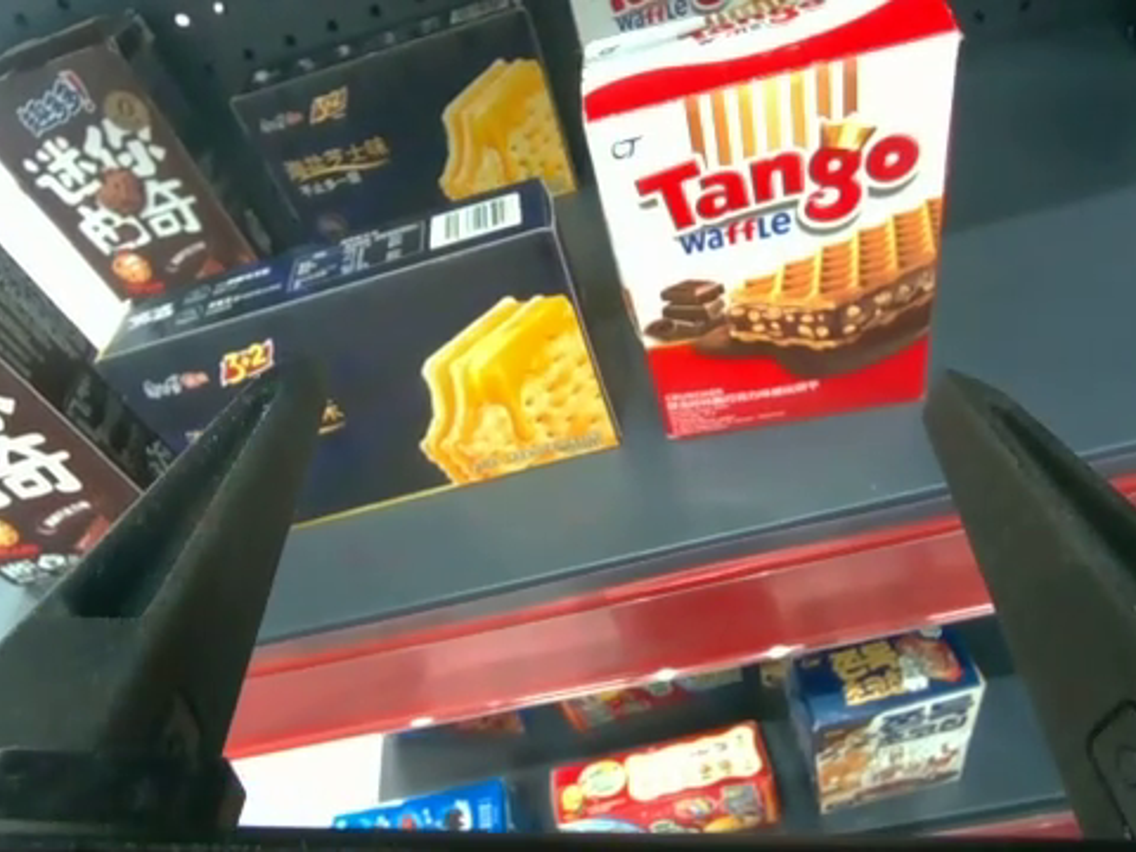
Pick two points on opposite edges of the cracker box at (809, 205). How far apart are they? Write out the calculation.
Actual size ~ 9.8 cm
Endpoints: (610, 237), (942, 185)
Size in the image = sqrt((942 - 610)**2 + (237 - 185)**2) = 336 px
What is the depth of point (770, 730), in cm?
63.3
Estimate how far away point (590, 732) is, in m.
0.654
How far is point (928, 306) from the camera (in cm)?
26.4
